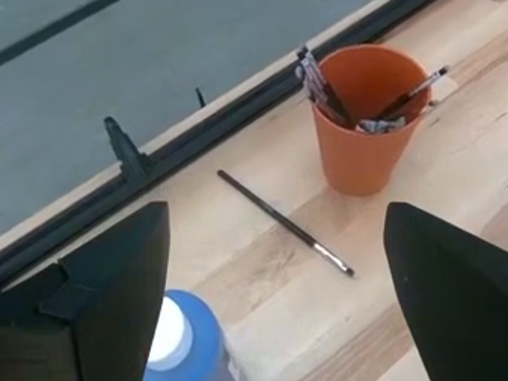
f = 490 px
* **the blue bottle near (190, 368) L-R distance from jaws:** 1.3 in to the left
* **remaining end effector advance to the blue bottle near (190, 368):** 2.7 in
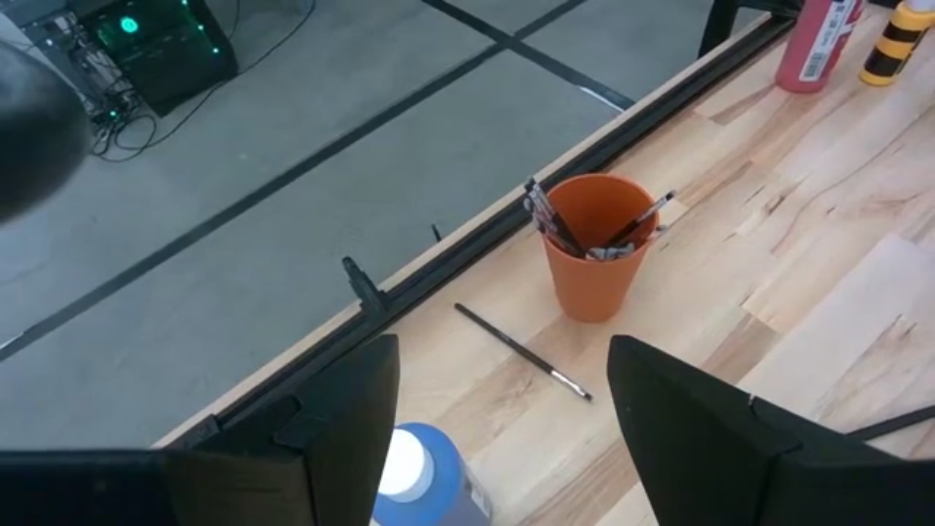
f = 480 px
* **the orange plastic cup near (599, 202) L-R distance from jaws:** 3.4 in to the right
* **remaining end effector advance to the orange plastic cup near (599, 202):** 10.2 in
